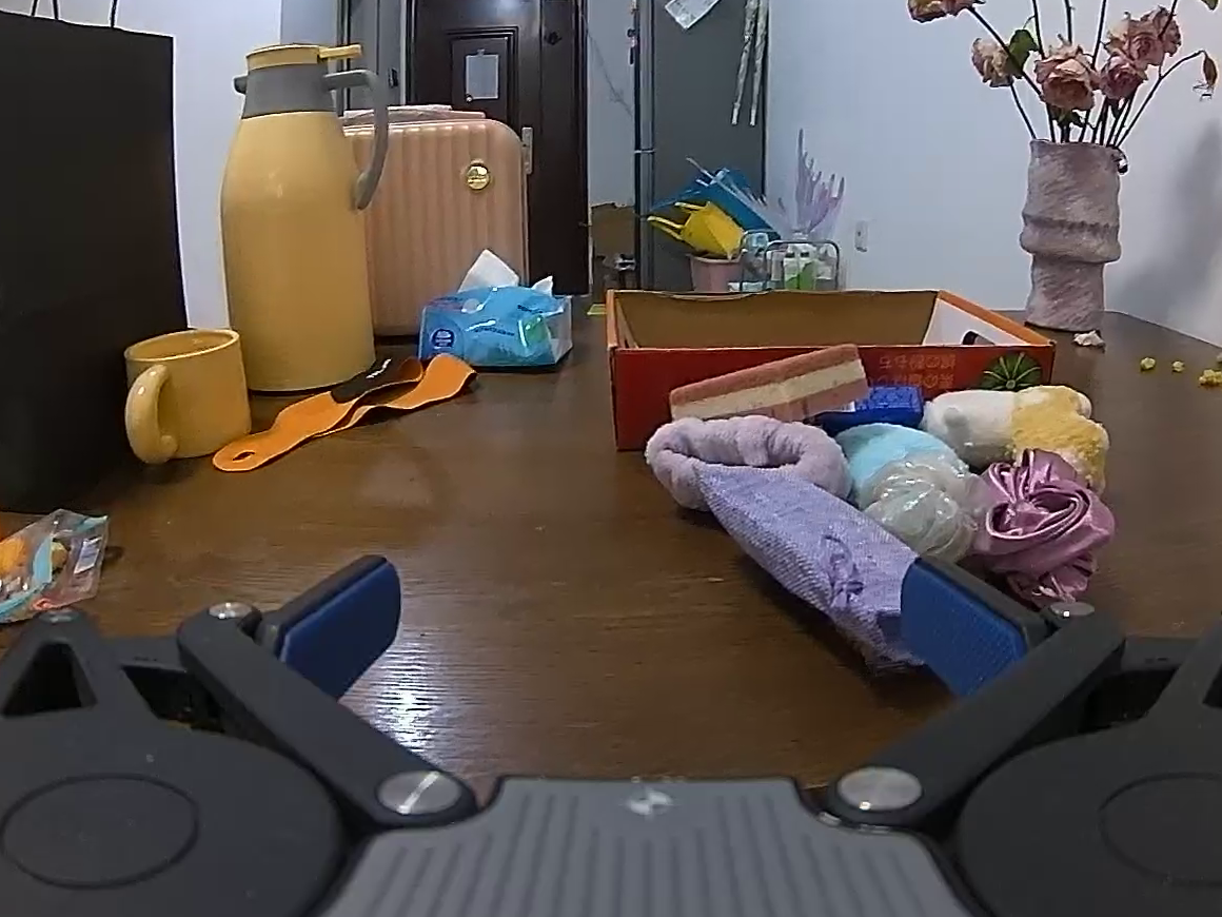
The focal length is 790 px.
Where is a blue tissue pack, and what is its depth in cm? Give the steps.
Location: (495, 329)
Opposite edges: (421, 329), (570, 325)
Size in the image = √((570 - 421)² + (329 - 325)²) = 149 px
Actual size ≈ 14.1 cm
Distance = focal length · actual size / size in the image = 790 · 14.1 / 149 = 74.8 cm
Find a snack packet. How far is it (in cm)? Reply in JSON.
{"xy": [44, 567], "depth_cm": 27.2}
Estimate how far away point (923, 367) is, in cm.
52.6
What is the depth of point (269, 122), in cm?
60.7
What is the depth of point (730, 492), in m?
0.351
